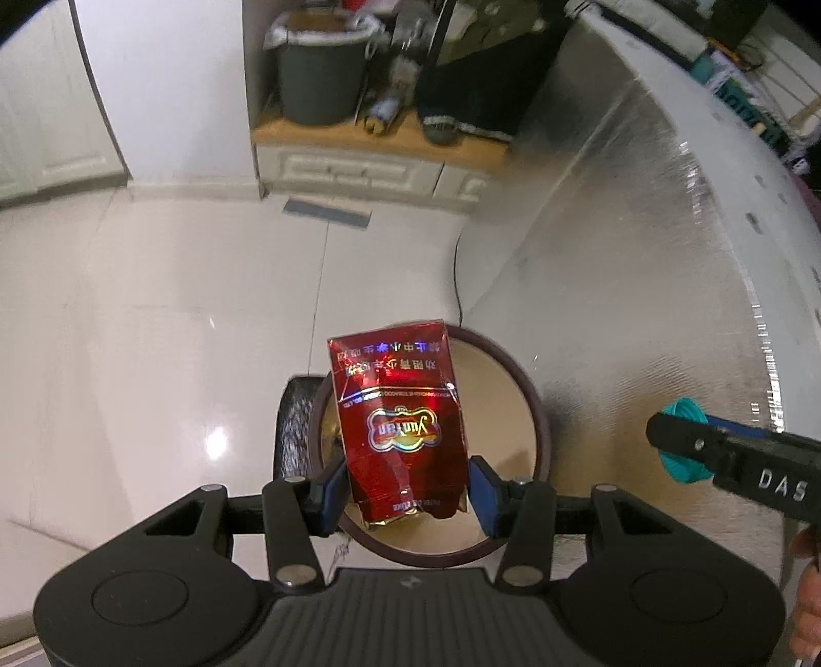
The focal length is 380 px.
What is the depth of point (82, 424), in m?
0.69
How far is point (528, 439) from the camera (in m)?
0.41
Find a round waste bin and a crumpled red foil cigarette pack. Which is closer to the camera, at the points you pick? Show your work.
Round waste bin: pixel (534, 411), depth: about 39.8 cm
Crumpled red foil cigarette pack: pixel (401, 429), depth: about 14.6 cm
Depths: 14.6 < 39.8
Closer: crumpled red foil cigarette pack
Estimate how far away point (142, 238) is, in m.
0.86
